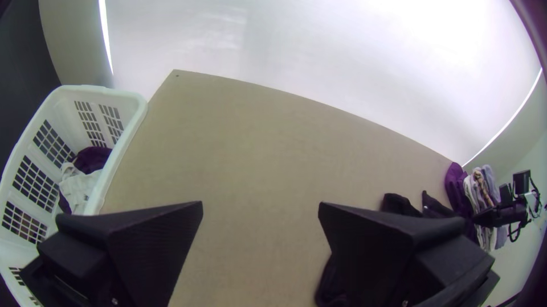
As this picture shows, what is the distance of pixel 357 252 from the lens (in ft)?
0.223

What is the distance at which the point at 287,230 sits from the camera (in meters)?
0.280

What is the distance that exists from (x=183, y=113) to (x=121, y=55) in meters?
0.479

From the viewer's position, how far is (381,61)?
1.417ft

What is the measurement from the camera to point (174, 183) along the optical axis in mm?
282

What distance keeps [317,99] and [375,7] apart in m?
0.346

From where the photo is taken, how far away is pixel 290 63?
1.654 feet

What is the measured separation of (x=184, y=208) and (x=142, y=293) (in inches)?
1.76

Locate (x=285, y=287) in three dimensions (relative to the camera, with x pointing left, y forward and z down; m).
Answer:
(-0.036, 0.231, 0.185)

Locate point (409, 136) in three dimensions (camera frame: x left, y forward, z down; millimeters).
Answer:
(-592, 607, -81)

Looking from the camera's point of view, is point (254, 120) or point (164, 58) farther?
point (164, 58)

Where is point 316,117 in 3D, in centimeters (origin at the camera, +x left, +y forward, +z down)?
(-13.0, 43.0, -9.1)

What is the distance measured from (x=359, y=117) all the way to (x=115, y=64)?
2.814ft

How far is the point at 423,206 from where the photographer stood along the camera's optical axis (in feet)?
1.189

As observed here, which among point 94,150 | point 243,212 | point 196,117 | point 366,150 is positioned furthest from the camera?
point 94,150

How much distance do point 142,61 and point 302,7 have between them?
53.2cm

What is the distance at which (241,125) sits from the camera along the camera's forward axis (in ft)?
1.210

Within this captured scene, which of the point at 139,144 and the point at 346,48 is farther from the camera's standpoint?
the point at 346,48

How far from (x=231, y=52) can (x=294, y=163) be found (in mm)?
369

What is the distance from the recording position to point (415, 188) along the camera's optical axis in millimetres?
389

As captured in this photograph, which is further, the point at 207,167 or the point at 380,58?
the point at 380,58

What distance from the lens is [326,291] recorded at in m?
0.215

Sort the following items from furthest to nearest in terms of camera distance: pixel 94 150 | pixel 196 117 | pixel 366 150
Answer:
pixel 94 150 → pixel 366 150 → pixel 196 117
